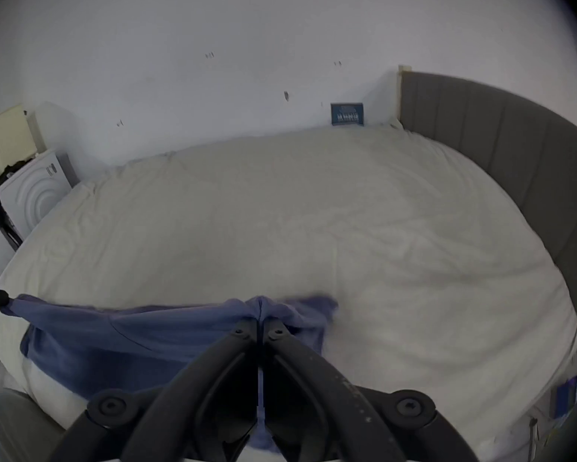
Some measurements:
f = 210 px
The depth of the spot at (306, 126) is one hundred two centimetres.
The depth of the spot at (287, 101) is ninety-four centimetres.
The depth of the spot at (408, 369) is twenty centimetres.
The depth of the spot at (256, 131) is one hundred two centimetres.
